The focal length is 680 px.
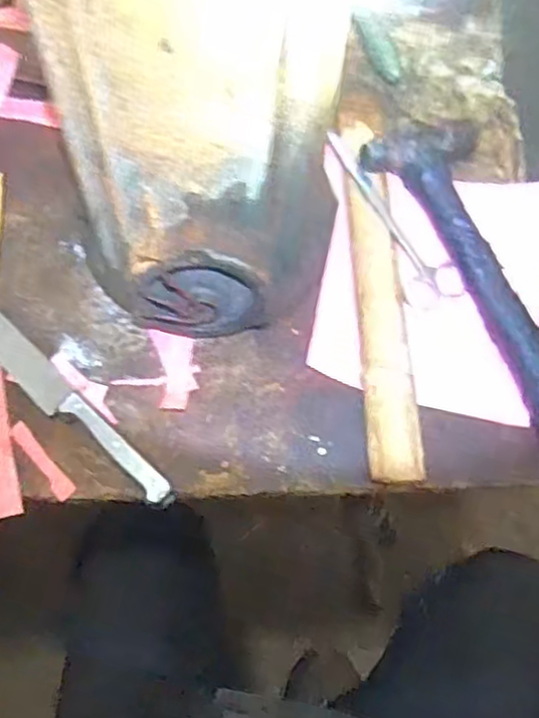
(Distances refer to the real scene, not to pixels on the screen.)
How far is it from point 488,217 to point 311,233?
16.1cm

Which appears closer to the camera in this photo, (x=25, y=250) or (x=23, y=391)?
(x=23, y=391)

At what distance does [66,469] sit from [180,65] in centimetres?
29.0

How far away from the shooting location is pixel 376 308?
57.4 centimetres

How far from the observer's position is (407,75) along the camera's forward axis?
2.346ft

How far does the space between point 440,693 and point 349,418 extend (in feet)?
0.93

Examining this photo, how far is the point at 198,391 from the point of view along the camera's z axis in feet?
1.79

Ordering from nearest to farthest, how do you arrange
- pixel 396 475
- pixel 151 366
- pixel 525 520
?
pixel 396 475 → pixel 151 366 → pixel 525 520

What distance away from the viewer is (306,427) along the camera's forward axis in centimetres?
53.5

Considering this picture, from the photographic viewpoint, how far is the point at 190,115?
1.322ft

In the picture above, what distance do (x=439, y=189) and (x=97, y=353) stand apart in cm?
31.7

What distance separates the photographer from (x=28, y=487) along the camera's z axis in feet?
1.66

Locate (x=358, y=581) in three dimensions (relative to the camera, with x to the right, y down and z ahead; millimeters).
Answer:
(129, 323, 931)

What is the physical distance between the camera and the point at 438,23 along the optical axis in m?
0.74

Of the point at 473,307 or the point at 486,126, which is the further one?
the point at 486,126

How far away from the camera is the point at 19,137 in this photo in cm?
64.8

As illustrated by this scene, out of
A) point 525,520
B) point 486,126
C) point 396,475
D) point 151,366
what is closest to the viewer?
point 396,475

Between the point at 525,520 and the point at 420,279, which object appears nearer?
the point at 420,279

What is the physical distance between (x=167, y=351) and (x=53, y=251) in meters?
0.14

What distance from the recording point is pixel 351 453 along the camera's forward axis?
0.52m

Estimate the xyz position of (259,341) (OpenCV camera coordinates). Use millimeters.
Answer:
(-8, -8, 573)

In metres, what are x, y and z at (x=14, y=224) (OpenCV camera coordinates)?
(-0.220, -0.107, 0.617)

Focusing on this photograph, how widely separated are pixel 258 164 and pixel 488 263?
0.23 meters
